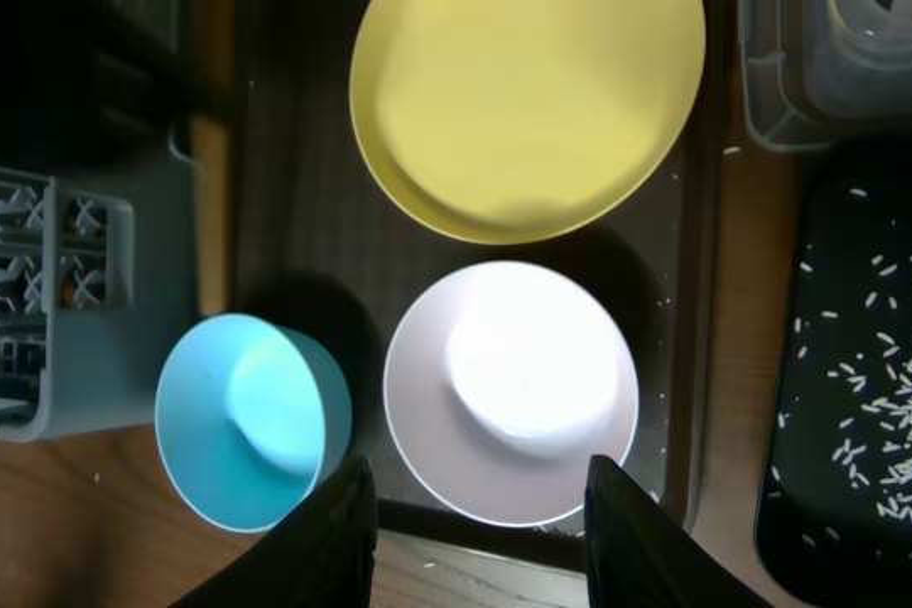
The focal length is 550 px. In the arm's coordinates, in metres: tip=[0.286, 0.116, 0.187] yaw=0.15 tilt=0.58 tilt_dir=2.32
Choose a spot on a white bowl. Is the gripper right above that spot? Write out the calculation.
White bowl: pixel (512, 392)
Where the gripper would land: (604, 387)
Gap right in the picture ≈ -0.049 m
Gap up in the picture ≈ -0.005 m
Picture right, in the arm's axes = (cos(yaw), sin(yaw)) = (cos(0.15), sin(0.15)) = (0.989, 0.149)
Picture up, in the arm's axes = (-sin(yaw), cos(yaw)) = (-0.149, 0.989)
Move = gap right × picture right + gap up × picture up = -0.049 × (0.989, 0.149) + (-0.005) × (-0.149, 0.989) = (-0.048, -0.012) m
Target = tip + move = (0.286, 0.116) + (-0.048, -0.012) = (0.238, 0.104) m
Distance to move = √((-0.048)² + (-0.012)²) = 0.049 m
Lined up (within 0.02 m)? 0.049 ≥ 0.02, so no
